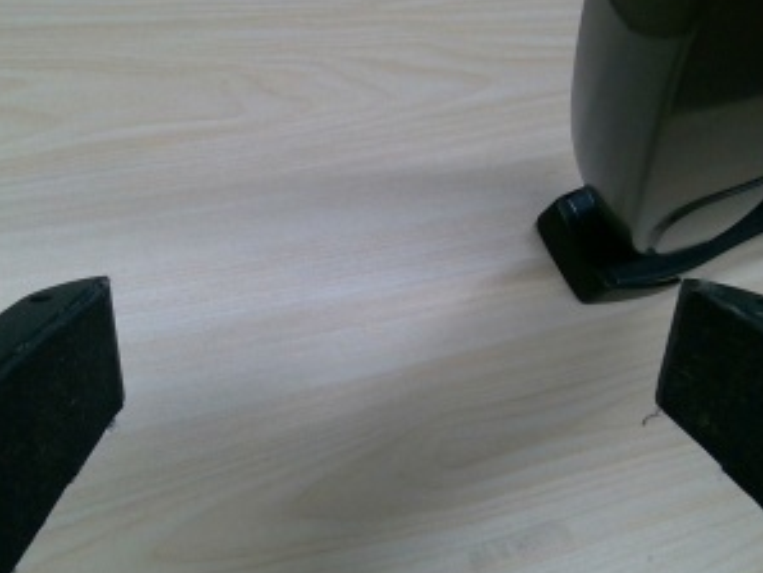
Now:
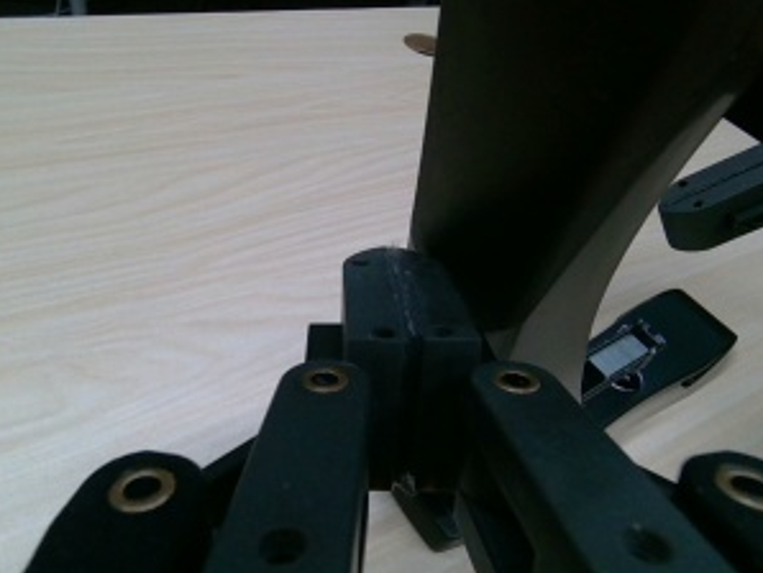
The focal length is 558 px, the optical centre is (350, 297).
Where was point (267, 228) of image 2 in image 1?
out of view
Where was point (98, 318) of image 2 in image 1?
[272, 36]
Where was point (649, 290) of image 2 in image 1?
out of view
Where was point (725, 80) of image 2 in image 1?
on the gripper
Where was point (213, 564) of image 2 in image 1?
on the gripper
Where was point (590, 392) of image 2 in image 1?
out of view
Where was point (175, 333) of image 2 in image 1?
[345, 65]
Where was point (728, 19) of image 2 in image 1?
on the gripper
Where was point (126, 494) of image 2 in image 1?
on the gripper
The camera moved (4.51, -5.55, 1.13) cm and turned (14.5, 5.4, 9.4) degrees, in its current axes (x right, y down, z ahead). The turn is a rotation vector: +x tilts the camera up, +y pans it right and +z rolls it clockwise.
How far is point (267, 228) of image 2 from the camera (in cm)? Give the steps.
In image 1: out of view, so can't triangulate
Estimated depth ≈ 33.0 cm
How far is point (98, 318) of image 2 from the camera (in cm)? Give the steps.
In image 1: (272, 36)
Lens distortion: small
Corrected for the turn = (272, 36) rotated by (-14.5, -5.4, -9.4) degrees = (197, 208)
Parallax in y = 208 - 318 = -110 px
Pixels from centre = 208 - 297 = -89 px
Depth = (focal length · move down - pixels from centre · move ahead) / parallax = (558 · (-5.55) - (-89) · 1.13) / (-110) = (-3096.9 - (-100.57)) / (-110) = -2996.33 / (-110) = 27.2 cm
